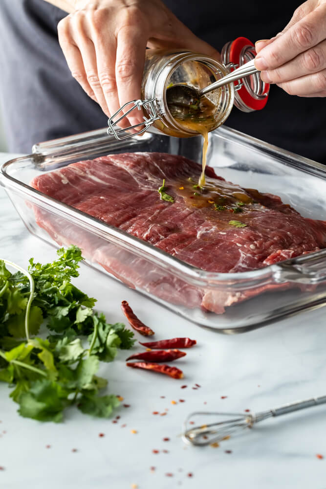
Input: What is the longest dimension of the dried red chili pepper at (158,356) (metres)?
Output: 0.050 metres
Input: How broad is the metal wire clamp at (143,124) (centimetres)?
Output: 3.5 centimetres
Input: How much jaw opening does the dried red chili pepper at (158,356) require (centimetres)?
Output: 1.0 centimetres
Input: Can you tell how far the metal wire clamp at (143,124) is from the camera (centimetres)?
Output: 88.7 centimetres
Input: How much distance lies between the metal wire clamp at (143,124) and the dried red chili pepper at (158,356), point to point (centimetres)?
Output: 28.1 centimetres
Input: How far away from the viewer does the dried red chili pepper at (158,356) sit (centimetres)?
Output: 70.9 centimetres
